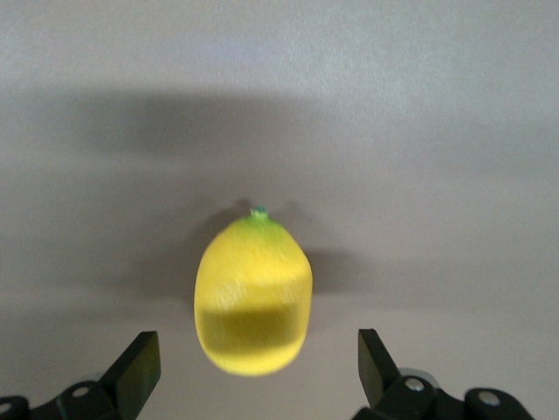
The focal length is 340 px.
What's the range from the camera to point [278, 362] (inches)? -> Estimated at 6.5 inches.
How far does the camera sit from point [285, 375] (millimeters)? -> It's roughly 235 millimeters from the lens.
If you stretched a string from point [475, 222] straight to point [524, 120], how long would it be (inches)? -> My estimate is 2.4 inches.
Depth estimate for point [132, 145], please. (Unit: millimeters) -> It's roughly 181 millimeters from the lens.
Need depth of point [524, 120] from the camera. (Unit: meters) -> Maybe 0.183 meters.
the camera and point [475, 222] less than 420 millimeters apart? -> yes
